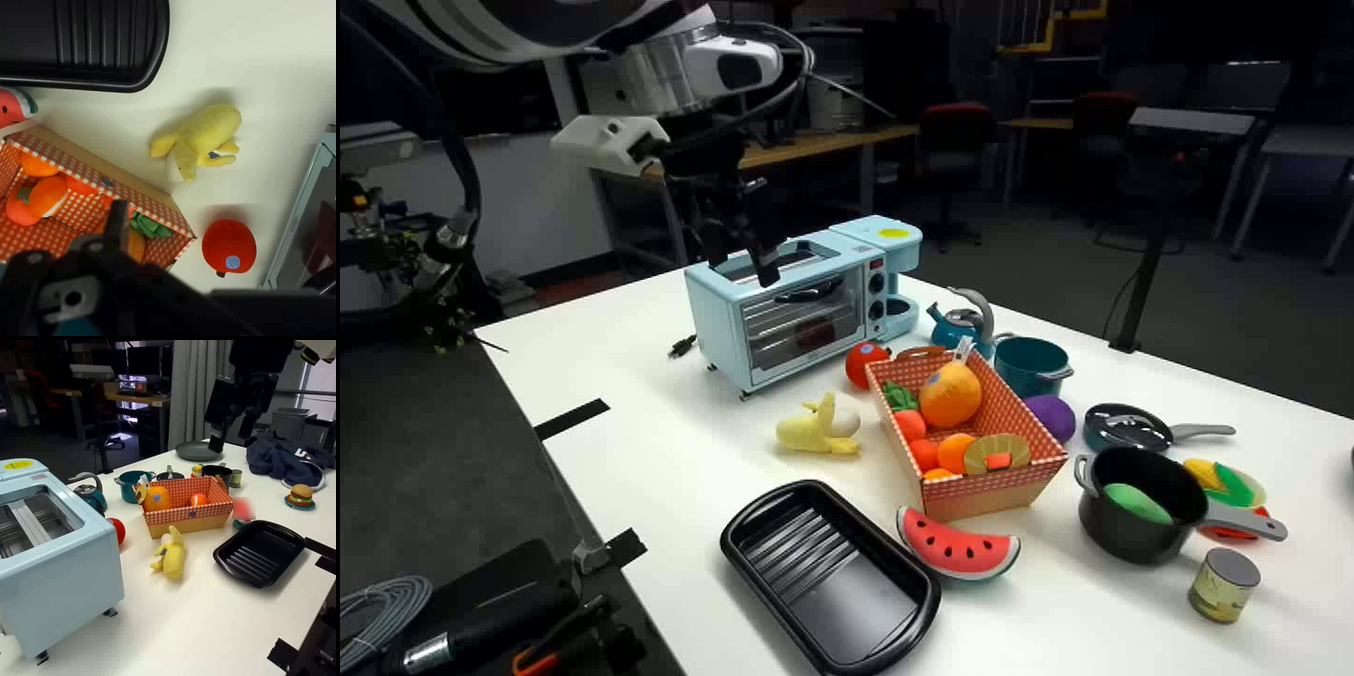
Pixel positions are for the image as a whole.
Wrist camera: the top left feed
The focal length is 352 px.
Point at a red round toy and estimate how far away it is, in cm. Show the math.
Location: (229, 246)
Opposite edges: (224, 219), (233, 272)
Apparent size = sqrt((233 - 224)^2 + (272 - 219)^2) = 54 px
Actual size ≈ 7.8 cm
Depth = focal length * actual size / apparent size = 352 * 7.8 / 54 = 50.8 cm
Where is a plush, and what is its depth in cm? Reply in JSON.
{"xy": [136, 245], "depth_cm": 50.4}
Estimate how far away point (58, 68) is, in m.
0.432
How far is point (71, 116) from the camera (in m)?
0.473
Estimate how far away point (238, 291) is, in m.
0.099
